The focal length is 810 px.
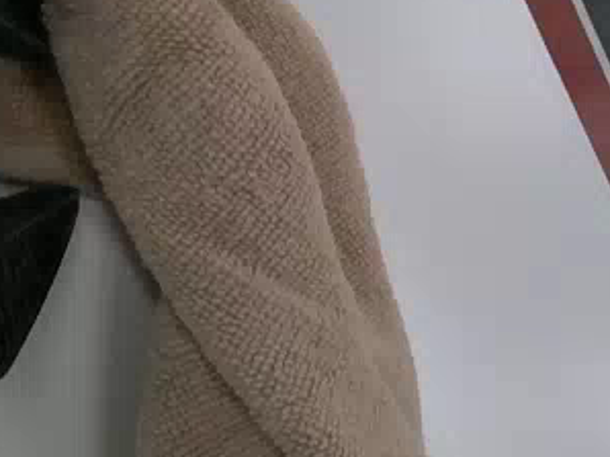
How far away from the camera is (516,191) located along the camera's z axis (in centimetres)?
39.0

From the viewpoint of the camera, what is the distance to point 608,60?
3013 mm

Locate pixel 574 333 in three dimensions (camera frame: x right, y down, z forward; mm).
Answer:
(136, 52, 411)

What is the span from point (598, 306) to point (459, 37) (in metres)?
0.170

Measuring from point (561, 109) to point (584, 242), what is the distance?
76mm

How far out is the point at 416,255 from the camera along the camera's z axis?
31.8 centimetres

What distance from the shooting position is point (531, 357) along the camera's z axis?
0.374 metres

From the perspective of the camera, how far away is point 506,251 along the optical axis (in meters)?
0.373

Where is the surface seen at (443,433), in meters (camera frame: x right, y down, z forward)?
(0.052, 0.076, 0.312)

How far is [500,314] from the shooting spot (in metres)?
0.358

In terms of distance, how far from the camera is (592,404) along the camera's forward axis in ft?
1.355

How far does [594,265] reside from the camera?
44.4 centimetres

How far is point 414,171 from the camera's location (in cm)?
32.7

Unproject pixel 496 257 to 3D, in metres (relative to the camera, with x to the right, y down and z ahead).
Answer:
(0.087, 0.013, 0.366)
